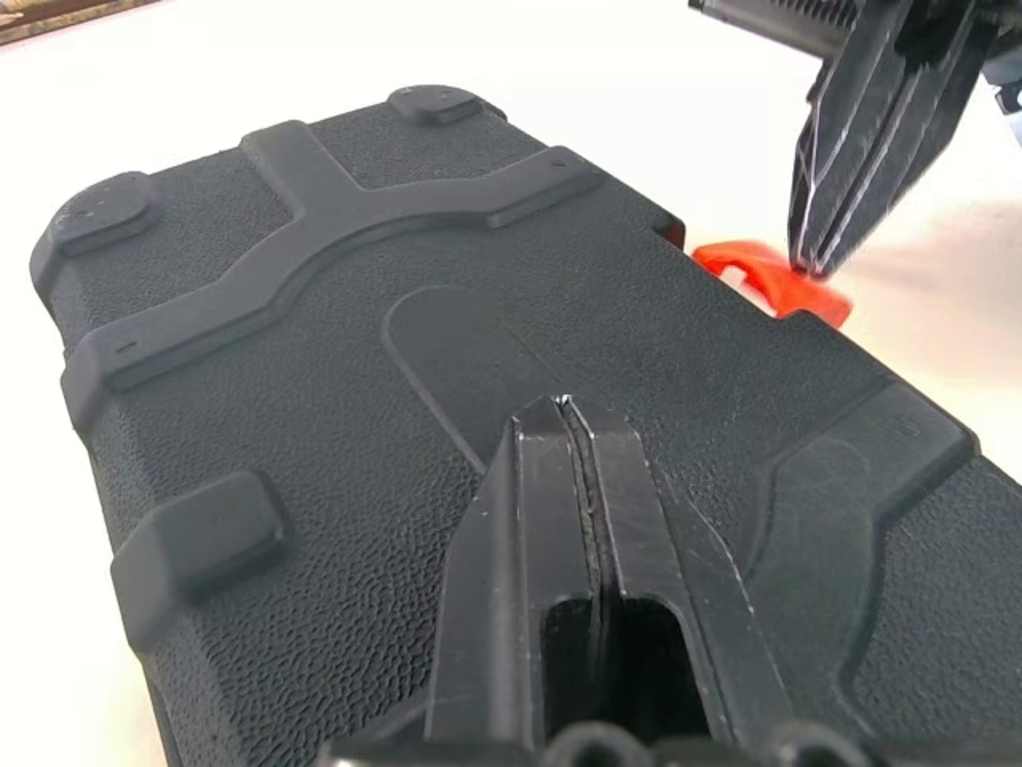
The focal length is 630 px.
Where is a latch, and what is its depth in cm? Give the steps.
Pixel: (765, 272)
Endpoints: (714, 243), (841, 326)
Size in pixels = √((841 − 714)² + (326 − 243)²) = 152 px
Actual size ≈ 3.6 cm
Distance = focal length × actual size / size in pixels = 630 × 3.6 / 152 = 14.9 cm
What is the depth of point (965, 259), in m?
0.231
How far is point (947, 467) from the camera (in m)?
0.118
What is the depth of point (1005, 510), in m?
0.113
